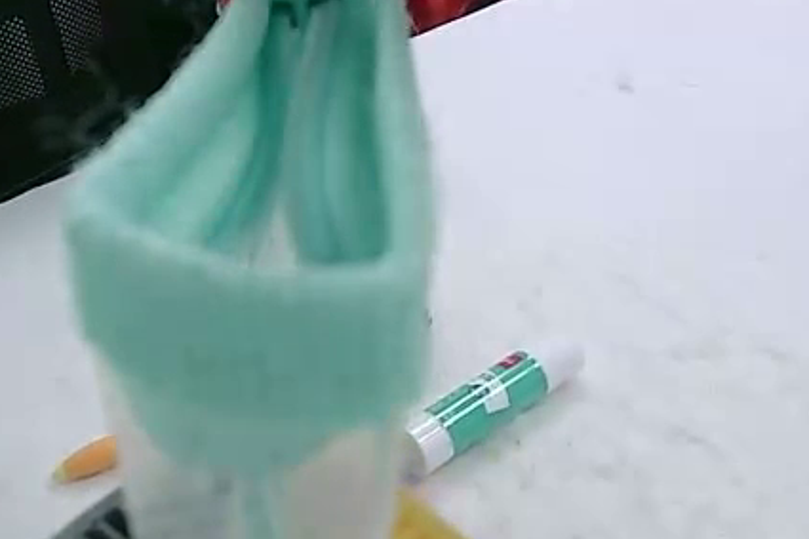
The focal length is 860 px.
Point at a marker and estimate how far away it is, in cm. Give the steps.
Pixel: (490, 397)
Edges: (472, 379), (501, 423)
Apparent size = √((501 − 472)² + (423 − 379)²) = 53 px
Physical size ≈ 1.9 cm
Depth = focal length × physical size ÷ apparent size = 860 × 1.9 ÷ 53 = 30.8 cm
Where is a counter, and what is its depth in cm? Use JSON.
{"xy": [718, 204], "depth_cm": 40.8}
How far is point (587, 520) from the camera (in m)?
0.28
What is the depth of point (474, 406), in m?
0.31
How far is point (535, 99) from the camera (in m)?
0.51
